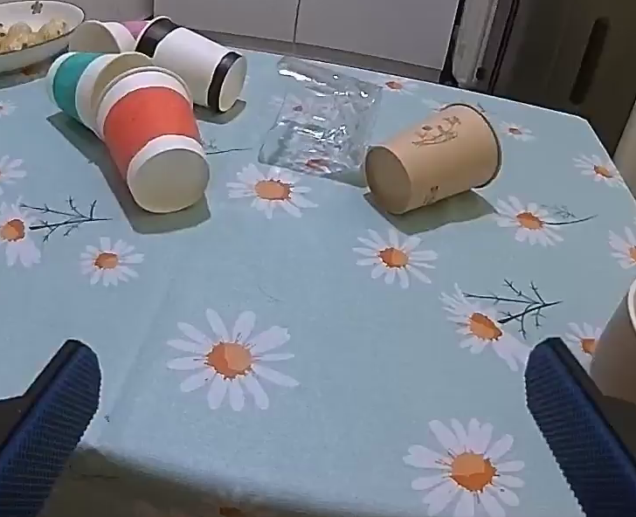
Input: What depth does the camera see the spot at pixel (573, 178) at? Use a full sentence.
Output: Seen from the camera, the spot at pixel (573, 178) lies at a depth of 46.8 cm.
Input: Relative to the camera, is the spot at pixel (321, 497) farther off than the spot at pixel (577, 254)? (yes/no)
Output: no
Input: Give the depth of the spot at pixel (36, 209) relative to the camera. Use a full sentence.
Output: Looking through the camera, the spot at pixel (36, 209) is about 33.2 cm away.
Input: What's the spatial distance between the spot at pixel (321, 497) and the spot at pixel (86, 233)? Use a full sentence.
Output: The actual distance between the spot at pixel (321, 497) and the spot at pixel (86, 233) is close to 21.8 cm.
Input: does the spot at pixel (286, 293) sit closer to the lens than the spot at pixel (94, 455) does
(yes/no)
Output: no
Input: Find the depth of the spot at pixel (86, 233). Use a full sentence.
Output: The distance between the lens and the spot at pixel (86, 233) is 32.3 cm.
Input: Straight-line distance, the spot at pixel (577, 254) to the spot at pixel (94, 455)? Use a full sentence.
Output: Measured in 3D, the distance from the spot at pixel (577, 254) to the spot at pixel (94, 455) is 35.2 cm.
